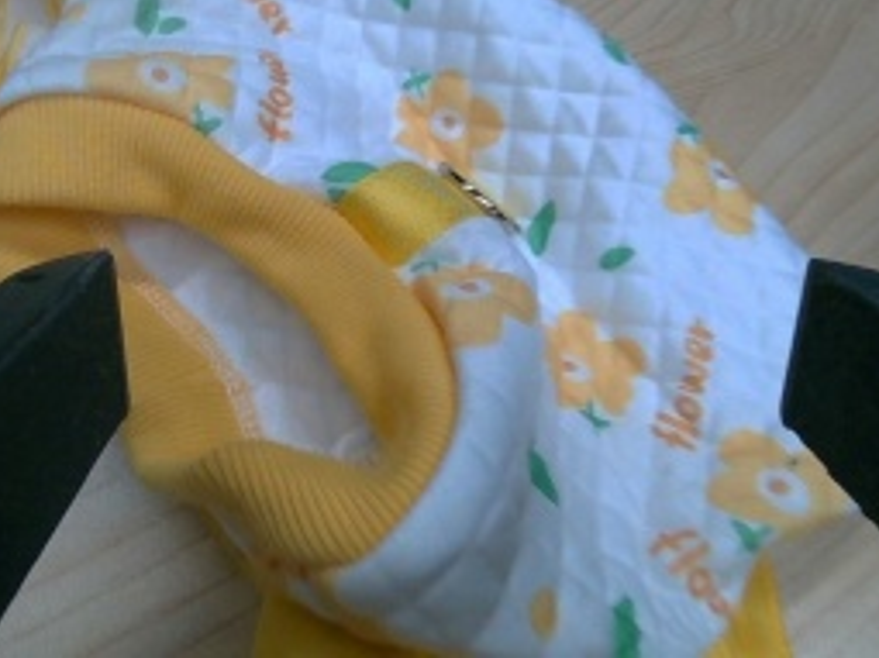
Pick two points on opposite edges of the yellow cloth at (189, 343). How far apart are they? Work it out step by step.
Real span ~ 6.3 cm
Edge pixels: (155, 478), (237, 162)
Span in pixels = sqrt((237 - 155)**2 + (478 - 162)**2) = 326 px
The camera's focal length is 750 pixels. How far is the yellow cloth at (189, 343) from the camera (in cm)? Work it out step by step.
Distance = focal length * real span / span in pixels = 750 * 6.3 / 326 = 14.5 cm
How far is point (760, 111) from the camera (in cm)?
23.7
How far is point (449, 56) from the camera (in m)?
0.192
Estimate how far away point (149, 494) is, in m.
0.152
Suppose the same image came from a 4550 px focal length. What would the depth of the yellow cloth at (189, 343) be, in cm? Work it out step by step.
Distance = focal length * real span / span in pixels = 4550 * 6.3 / 326 = 87.9 cm
